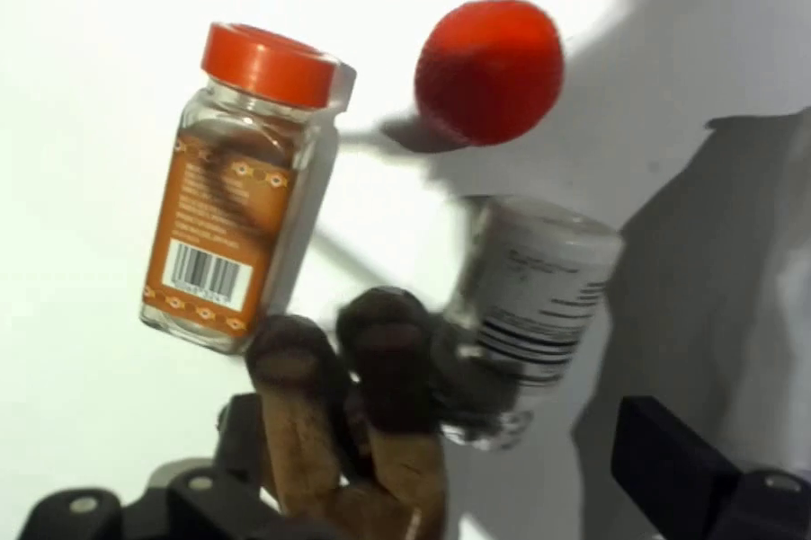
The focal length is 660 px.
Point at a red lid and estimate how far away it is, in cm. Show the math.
Location: (271, 66)
Opposite edges: (206, 44), (330, 86)
Size in pixels = sqrt((330 - 206)**2 + (86 - 44)**2) = 131 px
Real size ~ 4.1 cm
Depth = focal length * real size / size in pixels = 660 * 4.1 / 131 = 20.7 cm
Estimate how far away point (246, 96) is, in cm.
21.2
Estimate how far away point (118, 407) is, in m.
0.318
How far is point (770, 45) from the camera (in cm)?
20.7
